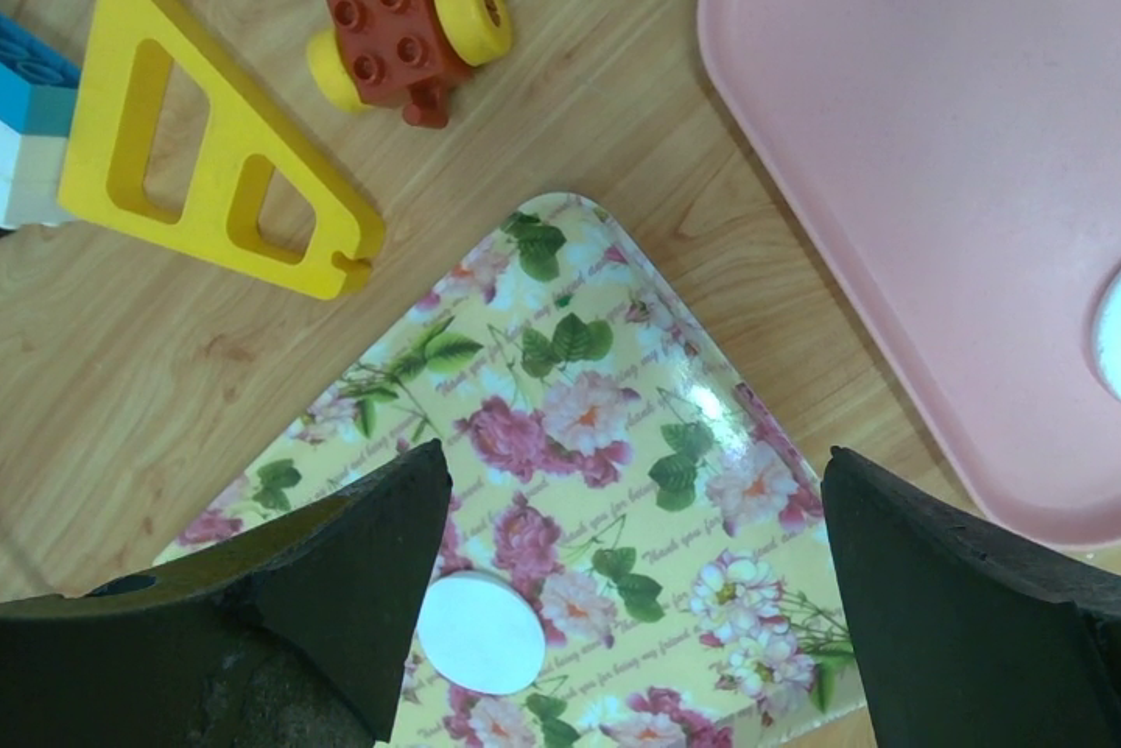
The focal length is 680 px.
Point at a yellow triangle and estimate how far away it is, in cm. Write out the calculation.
Location: (145, 38)
Edges: (80, 93), (347, 183)
Size in pixels = √((347 - 80)² + (183 - 93)²) = 282 px
Physical size ≈ 10.7 cm
Depth = focal length · physical size / size in pixels = 680 · 10.7 / 282 = 25.8 cm
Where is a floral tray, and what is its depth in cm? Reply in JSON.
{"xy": [636, 507], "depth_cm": 25.5}
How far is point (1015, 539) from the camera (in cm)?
9.5
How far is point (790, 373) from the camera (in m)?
0.232
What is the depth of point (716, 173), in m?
0.219
